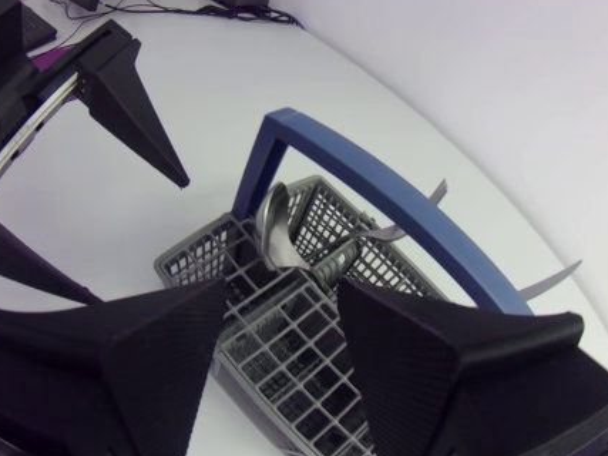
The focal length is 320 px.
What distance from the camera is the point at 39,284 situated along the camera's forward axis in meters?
0.104

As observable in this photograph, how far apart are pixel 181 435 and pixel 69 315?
0.053 meters

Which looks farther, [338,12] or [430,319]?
[338,12]

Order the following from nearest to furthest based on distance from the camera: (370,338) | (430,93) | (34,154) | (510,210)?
(370,338) < (34,154) < (510,210) < (430,93)

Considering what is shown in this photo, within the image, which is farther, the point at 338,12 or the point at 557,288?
the point at 338,12

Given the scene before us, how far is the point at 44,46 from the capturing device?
46.3cm

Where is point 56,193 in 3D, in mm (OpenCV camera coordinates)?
(-294, -35, 302)

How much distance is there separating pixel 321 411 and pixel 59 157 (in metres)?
0.417

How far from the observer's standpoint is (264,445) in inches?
9.08

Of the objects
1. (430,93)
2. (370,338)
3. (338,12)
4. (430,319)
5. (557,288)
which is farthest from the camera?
(338,12)

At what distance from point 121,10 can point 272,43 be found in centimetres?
45.1

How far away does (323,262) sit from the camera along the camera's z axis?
0.719 ft

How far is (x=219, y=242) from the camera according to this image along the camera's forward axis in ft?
0.686

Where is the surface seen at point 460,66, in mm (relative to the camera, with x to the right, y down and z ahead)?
(320, -315, 535)

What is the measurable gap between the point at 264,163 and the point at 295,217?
107 mm

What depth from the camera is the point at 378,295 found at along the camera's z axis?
0.093 meters

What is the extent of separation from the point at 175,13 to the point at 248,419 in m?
0.901

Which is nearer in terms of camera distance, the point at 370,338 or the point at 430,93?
the point at 370,338

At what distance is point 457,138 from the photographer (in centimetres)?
61.3

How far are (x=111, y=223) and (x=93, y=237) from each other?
27 mm

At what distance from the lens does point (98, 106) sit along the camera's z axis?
0.137m

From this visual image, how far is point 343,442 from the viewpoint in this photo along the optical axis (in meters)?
0.153

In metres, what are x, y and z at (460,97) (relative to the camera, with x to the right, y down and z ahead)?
(0.325, -0.258, 0.569)
